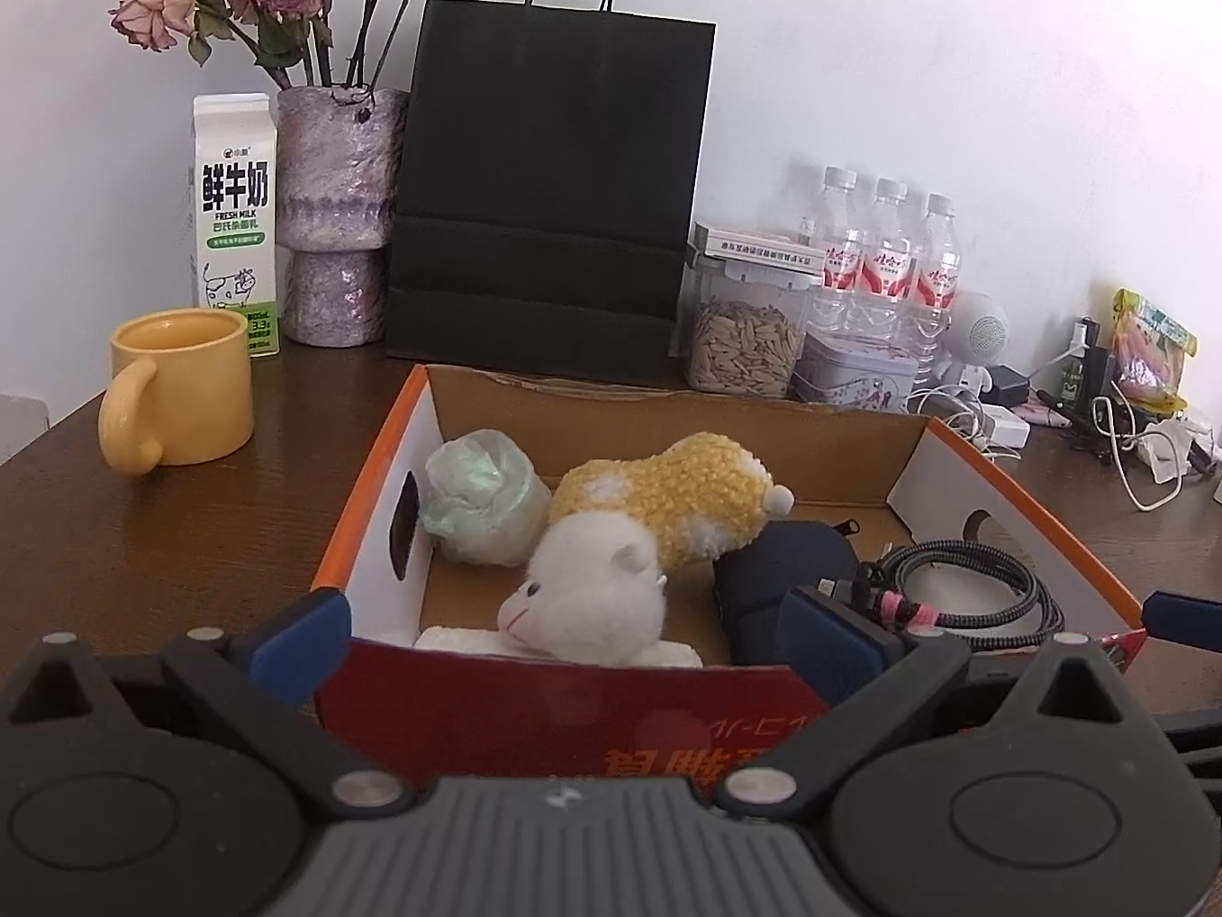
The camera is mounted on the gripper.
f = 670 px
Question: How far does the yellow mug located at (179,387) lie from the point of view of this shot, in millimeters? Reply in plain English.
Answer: The camera sees the yellow mug located at (179,387) at a depth of 348 millimeters.

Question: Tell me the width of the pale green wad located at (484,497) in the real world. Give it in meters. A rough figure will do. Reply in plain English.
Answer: In reality, the pale green wad located at (484,497) is 0.06 meters wide.

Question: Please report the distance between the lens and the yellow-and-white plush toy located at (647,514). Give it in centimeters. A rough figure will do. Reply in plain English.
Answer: Along the camera's viewing axis, the yellow-and-white plush toy located at (647,514) is 28 centimeters out.

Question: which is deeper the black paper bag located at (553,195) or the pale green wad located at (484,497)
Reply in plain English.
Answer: Comparing the pale green wad located at (484,497) and the black paper bag located at (553,195), the more distant object is the black paper bag.

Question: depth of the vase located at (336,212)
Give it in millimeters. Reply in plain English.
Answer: The vase located at (336,212) has a depth from the camera of 537 millimeters.

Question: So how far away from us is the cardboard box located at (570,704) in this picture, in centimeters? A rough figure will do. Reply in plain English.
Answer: The camera sees the cardboard box located at (570,704) at a depth of 17 centimeters.

